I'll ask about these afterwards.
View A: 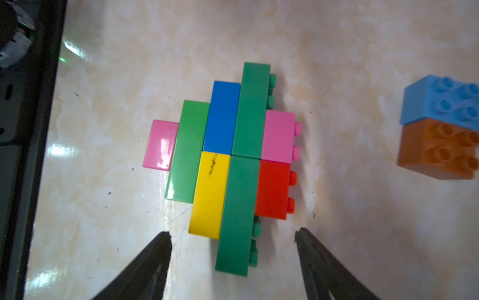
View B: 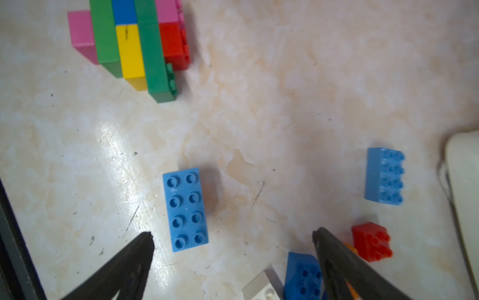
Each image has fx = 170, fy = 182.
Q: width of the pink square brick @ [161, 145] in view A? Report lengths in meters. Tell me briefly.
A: Probably around 0.018 meters.
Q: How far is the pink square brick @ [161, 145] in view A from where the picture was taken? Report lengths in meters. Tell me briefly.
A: Close to 0.112 meters.
